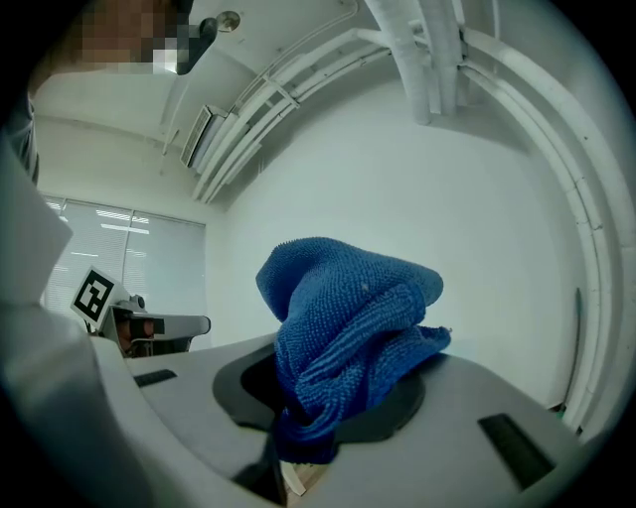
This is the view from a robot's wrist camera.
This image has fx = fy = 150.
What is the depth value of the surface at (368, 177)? 847 millimetres
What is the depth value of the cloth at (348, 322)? 52 millimetres
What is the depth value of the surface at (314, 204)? 1067 millimetres
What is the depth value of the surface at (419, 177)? 671 millimetres
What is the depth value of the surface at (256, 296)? 1354 millimetres
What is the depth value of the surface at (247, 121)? 1147 millimetres
